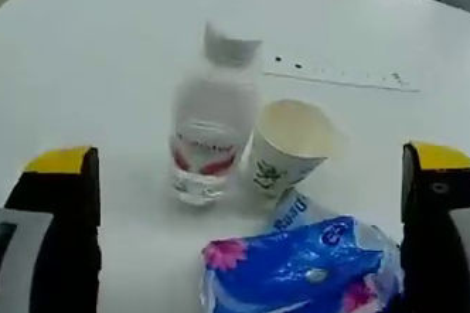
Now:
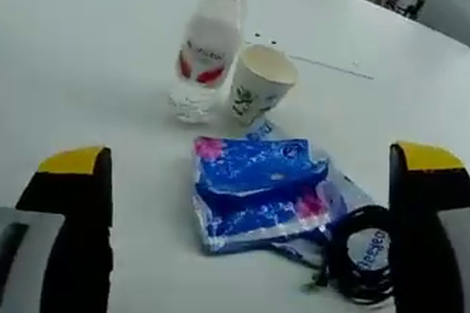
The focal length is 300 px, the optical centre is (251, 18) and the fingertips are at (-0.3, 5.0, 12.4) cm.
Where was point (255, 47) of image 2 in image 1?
[277, 105]
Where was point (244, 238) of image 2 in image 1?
out of view
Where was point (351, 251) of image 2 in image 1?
out of view
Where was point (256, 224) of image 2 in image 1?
out of view
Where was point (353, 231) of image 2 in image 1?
out of view
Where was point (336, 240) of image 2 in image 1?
out of view
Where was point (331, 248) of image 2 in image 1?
out of view
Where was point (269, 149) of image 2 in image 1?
[304, 238]
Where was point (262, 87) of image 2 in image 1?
[290, 163]
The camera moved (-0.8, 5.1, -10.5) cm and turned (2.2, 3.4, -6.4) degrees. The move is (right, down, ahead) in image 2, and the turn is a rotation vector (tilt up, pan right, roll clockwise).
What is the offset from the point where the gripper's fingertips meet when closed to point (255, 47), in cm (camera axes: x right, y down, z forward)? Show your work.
Same point in image 1: (277, 105)
Lens distortion: small
Without the rotation = (277, 105) rotated by (-2.2, -3.4, 6.4) degrees = (249, 119)
Shift in y = 119 - 47 = 72 px
Pixels from centre = 119 - 18 = 101 px
Depth = (focal length × move down - pixels from centre × move ahead) / shift = (300 × 5.1 - 101 × (-10.5)) / 72 = (1530 - (-1060.5)) / 72 = 2590.5 / 72 = 36.0 cm
Right of the camera = (x - centre x) × depth / focal length = (255 - 251) × 36.0 / 300 = 0.5 cm
Down from the camera = (y - centre y) × depth / focal length = (47 - 18) × 36.0 / 300 = 3.5 cm
From the fingertips = (right, down, depth) - fingertips = (0.5, 3.5, 36.0) - (-0.3, 5.0, 12.4) = (0.8, -1.5, 23.6) cm
Between the fingers? no
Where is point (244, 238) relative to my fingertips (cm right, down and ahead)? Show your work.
Same point in image 1: out of view, so can't triangulate
Depth ≈ 20.2 cm
Right of the camera ≈ -0.6 cm
Down from the camera ≈ 18.5 cm
From the fingertips = (right, down, depth) - fingertips = (-0.6, 18.5, 20.2) - (-0.3, 5.0, 12.4) = (-0.3, 13.5, 7.8) cm
Between the fingers? no
